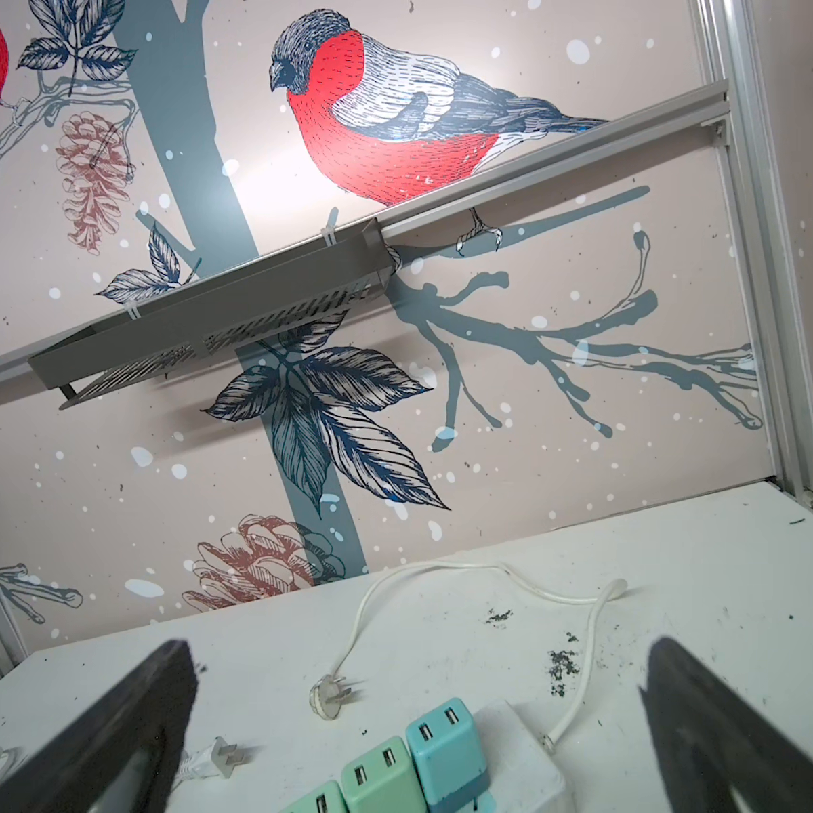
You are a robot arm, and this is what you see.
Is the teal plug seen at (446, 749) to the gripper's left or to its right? Right
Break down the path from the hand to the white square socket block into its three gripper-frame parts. Right: 6.9 cm, then down: 23.7 cm, then forward: 8.9 cm
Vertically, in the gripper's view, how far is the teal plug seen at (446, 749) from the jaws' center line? Down: 20.8 cm
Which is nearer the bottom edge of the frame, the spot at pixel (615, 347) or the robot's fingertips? The robot's fingertips
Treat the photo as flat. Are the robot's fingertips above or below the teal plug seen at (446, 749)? Above
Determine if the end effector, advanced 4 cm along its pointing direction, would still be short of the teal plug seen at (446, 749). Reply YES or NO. YES
